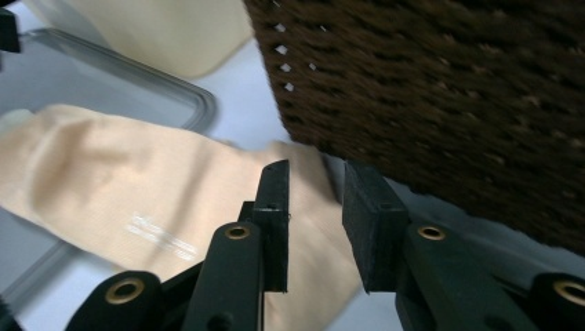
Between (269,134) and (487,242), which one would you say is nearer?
(487,242)

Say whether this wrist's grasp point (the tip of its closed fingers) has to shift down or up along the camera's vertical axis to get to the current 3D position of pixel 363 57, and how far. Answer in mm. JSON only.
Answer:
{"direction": "up", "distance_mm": 47}

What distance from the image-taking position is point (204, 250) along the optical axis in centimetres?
14.6

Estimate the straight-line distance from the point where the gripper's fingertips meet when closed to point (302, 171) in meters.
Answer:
0.051

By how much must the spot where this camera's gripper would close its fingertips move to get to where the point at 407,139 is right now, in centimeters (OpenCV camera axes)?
(4.3, -1.8, 2.1)

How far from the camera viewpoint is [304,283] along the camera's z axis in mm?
131

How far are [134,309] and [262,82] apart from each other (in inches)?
7.76

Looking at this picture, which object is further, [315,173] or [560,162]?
[315,173]

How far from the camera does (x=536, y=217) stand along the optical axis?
0.395 ft

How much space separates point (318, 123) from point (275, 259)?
10.0 centimetres

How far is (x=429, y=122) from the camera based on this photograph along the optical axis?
119mm

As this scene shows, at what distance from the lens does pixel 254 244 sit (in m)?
0.064

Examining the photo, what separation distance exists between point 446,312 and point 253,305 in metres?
0.033

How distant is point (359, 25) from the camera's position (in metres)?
0.102

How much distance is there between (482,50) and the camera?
85 mm

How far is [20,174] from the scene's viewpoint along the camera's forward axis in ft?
0.615

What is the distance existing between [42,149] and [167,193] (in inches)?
3.51

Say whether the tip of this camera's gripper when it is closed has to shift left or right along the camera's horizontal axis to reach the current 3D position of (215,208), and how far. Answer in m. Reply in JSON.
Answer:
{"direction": "left", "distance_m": 0.049}

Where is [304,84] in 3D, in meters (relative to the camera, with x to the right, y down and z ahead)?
(0.006, -0.039, 0.146)

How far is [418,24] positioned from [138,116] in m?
0.204

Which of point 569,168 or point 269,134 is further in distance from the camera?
point 269,134

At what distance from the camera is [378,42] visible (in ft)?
0.337

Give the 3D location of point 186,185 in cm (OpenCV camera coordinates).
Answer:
(-5.8, 1.1, 16.7)

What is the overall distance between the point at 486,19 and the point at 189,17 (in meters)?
0.186

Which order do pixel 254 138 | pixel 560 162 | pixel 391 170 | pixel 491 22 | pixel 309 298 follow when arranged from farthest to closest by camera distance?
pixel 254 138, pixel 391 170, pixel 309 298, pixel 560 162, pixel 491 22

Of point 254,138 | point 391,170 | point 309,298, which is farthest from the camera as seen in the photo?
point 254,138

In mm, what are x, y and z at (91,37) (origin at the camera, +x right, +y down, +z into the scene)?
(-192, -123, 286)
